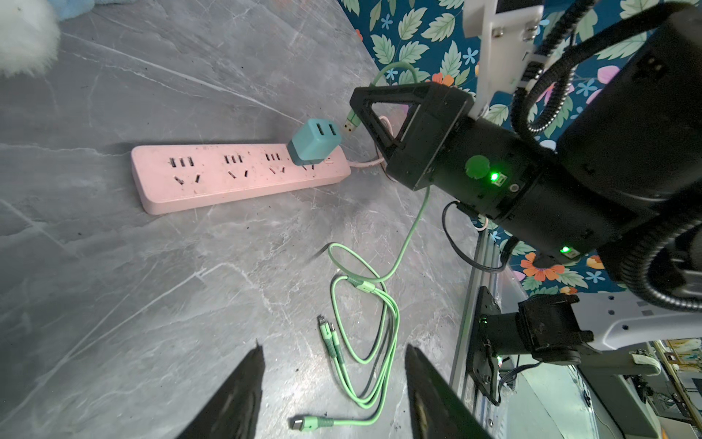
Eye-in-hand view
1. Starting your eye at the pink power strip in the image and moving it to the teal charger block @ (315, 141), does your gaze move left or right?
right
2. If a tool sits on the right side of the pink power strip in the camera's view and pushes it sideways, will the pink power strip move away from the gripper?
yes
